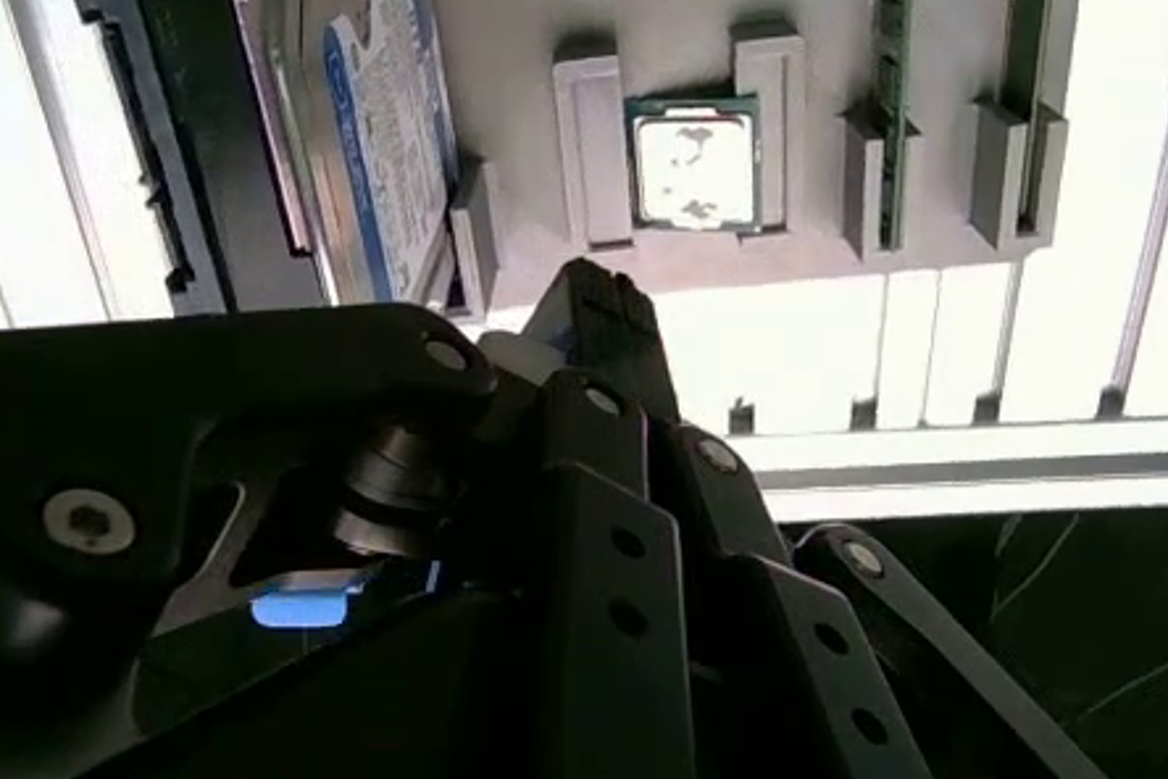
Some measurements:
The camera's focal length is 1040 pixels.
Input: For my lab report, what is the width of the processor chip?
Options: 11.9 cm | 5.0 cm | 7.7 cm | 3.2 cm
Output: 3.2 cm
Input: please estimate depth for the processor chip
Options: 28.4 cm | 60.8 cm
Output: 28.4 cm
